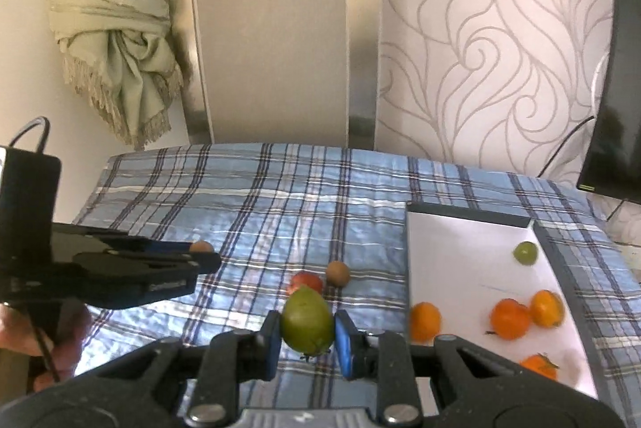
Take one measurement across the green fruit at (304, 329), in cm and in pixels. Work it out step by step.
Physical size ~ 2.3 cm
Endpoints: (293, 349), (323, 298)
Apparent size = sqrt((323 - 293)**2 + (349 - 298)**2) = 59 px
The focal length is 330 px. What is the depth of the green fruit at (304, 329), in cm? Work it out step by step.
Depth = focal length * physical size / apparent size = 330 * 2.3 / 59 = 12.9 cm
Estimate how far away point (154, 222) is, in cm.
42.3
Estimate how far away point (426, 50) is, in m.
0.515
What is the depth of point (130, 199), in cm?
47.8
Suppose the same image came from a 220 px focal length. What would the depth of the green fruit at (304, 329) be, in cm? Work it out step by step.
Depth = focal length * physical size / apparent size = 220 * 2.3 / 59 = 8.6 cm
